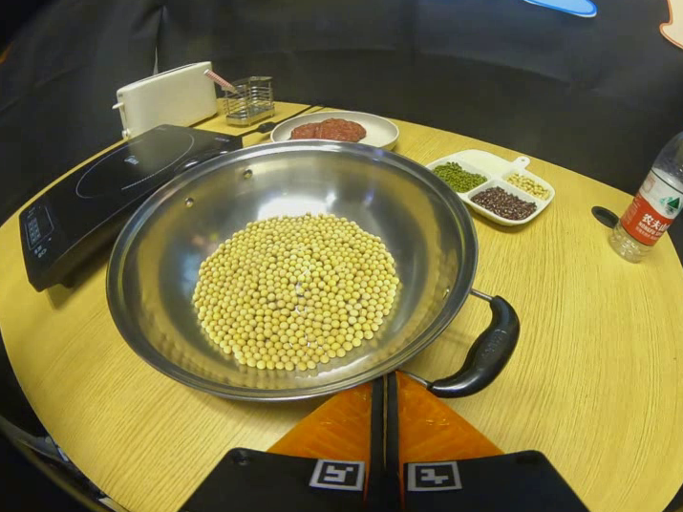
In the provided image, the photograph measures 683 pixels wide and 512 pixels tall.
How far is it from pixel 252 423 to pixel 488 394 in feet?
0.543

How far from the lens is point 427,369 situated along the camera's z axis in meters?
0.202

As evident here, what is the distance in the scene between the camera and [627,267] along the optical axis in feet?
0.837

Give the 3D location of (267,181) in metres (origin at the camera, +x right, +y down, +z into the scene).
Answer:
(-0.075, -0.082, 0.292)

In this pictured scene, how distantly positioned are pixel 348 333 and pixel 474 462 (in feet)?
0.494

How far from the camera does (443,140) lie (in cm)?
51.8

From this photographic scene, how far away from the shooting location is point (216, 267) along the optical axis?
0.826 ft

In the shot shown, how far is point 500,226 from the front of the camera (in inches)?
12.70

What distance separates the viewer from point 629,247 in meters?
0.256

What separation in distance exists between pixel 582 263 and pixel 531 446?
0.240 meters

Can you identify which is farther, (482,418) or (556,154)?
(556,154)

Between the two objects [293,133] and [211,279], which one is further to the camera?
[293,133]

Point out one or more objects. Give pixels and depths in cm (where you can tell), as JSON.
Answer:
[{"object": "black induction cooktop", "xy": [106, 185]}, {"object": "steel pot", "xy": [292, 266], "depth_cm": 25.2}, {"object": "white toaster", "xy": [166, 96], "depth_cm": 48.6}]

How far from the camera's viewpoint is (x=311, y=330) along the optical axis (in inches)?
8.37

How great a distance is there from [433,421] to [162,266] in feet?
0.775

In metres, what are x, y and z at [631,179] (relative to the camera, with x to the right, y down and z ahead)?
(0.555, -0.171, 0.377)

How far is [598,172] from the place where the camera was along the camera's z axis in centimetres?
41.9

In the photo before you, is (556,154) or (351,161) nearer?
(351,161)
